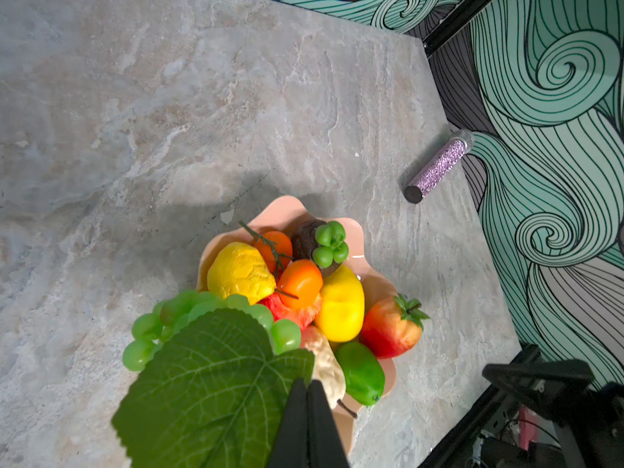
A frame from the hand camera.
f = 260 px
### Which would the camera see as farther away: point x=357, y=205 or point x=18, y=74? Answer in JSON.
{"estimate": "point x=357, y=205"}

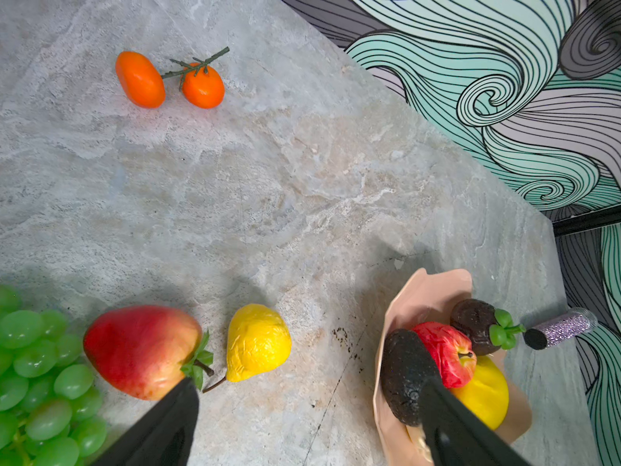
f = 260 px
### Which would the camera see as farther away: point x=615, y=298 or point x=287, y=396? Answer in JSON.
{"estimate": "point x=615, y=298"}

